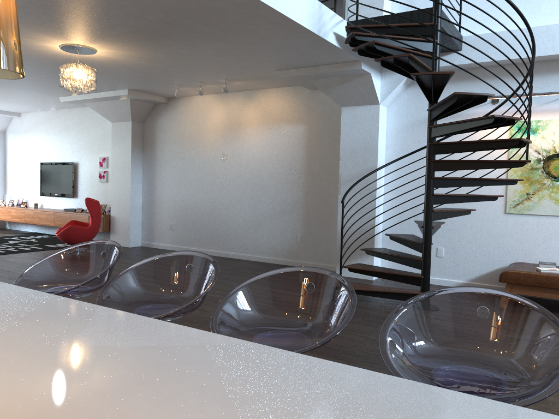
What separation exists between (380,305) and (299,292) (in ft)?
12.6

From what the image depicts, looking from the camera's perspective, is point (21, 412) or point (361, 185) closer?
point (21, 412)

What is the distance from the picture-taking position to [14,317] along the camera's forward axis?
1654mm

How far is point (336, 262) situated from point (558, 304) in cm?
310

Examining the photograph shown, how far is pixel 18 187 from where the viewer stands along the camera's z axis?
12.4m

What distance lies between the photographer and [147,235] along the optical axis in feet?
32.7

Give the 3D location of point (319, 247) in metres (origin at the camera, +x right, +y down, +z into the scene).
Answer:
(0.64, 0.62, 7.85)

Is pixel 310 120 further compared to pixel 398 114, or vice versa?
pixel 310 120

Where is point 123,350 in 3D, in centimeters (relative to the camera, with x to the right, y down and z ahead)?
(-44, 40, 136)

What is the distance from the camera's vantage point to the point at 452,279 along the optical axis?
6.74m

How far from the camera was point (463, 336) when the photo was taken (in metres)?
1.60

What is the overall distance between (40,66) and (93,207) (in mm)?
2739

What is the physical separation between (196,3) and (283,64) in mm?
2277

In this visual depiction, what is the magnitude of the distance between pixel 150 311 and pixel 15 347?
28.8 inches

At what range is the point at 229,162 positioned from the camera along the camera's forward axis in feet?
28.8

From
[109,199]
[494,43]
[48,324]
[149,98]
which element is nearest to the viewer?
[48,324]

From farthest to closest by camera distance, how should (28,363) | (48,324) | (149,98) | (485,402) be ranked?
(149,98) → (48,324) → (28,363) → (485,402)

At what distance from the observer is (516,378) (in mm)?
1411

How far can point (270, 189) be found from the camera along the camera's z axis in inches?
328

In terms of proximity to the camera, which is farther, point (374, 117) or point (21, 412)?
point (374, 117)

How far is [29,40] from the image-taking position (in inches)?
229

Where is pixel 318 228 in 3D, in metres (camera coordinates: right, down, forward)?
(0.63, 0.31, 7.85)

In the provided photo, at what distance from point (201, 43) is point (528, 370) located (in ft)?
17.1
